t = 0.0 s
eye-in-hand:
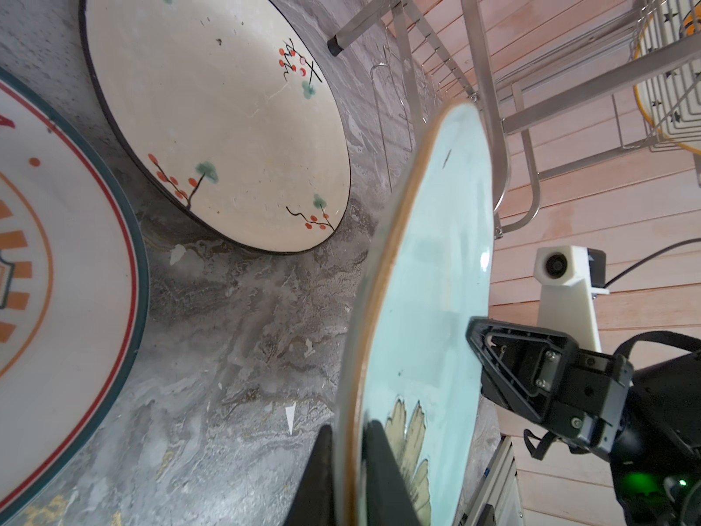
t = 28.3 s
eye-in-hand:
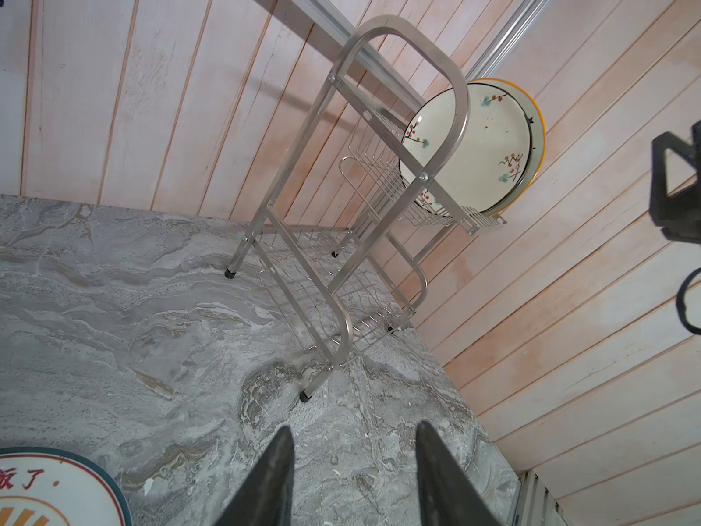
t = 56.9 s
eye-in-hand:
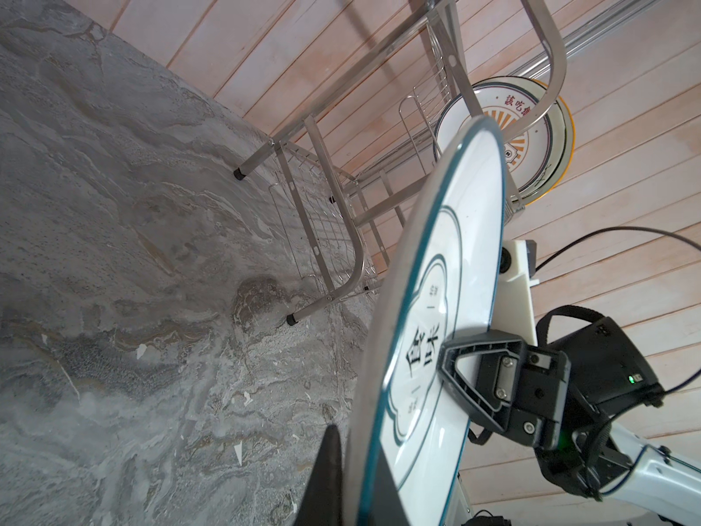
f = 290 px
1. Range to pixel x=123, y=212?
291 mm from the camera.
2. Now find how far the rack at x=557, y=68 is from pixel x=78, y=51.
They're about 489 mm apart.
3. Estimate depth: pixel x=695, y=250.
It's 598 mm away.
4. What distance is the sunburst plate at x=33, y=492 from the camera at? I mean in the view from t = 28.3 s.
Around 228 mm.
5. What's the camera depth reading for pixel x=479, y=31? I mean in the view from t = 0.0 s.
Roughly 244 mm from the viewpoint.
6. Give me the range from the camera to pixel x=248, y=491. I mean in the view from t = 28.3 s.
That's 67 mm.
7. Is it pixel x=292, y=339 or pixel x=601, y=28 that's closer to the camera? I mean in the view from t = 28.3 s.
Should be pixel x=292, y=339.
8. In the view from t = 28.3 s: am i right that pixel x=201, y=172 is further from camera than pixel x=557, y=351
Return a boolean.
false
